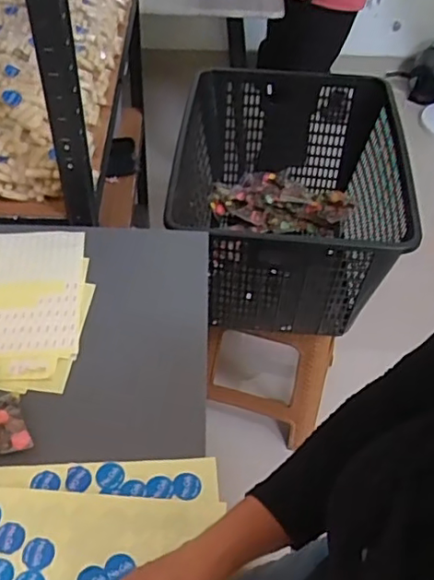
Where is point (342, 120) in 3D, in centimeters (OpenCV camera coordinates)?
(26.6, -35.8, 128.2)

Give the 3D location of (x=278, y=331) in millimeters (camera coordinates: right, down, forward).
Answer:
(120, 82, 1144)

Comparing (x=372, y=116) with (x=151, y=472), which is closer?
(x=151, y=472)

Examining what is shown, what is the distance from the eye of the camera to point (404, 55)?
2.511 metres

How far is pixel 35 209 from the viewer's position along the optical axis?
2.765 feet

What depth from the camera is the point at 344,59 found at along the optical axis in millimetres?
2269

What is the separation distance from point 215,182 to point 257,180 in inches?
3.92

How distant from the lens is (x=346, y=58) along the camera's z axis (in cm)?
228.1

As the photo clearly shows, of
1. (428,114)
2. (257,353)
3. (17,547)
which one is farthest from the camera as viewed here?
(428,114)

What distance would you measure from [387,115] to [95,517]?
93.2 cm

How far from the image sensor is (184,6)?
4.631 ft

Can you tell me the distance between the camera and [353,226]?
1.228 metres

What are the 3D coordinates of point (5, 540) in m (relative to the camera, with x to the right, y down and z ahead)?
(-0.192, 0.228, 0.513)

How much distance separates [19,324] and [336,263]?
51.4 cm

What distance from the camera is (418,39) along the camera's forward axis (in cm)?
253.2

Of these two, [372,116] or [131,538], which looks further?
[372,116]

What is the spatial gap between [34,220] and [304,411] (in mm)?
776

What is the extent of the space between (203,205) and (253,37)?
1.093m

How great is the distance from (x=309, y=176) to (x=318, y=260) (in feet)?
1.499

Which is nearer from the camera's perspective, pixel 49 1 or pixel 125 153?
pixel 49 1

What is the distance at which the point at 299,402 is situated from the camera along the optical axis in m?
1.323

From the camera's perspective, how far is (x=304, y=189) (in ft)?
4.445

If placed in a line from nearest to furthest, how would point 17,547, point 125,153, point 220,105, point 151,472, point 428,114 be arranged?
1. point 17,547
2. point 151,472
3. point 220,105
4. point 125,153
5. point 428,114
